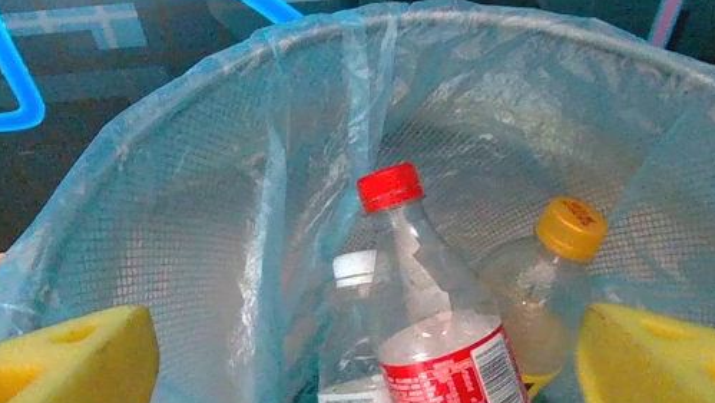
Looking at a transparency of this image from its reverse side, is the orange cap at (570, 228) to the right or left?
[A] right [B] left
[B] left
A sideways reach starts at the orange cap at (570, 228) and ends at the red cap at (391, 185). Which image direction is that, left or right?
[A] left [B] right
[A] left
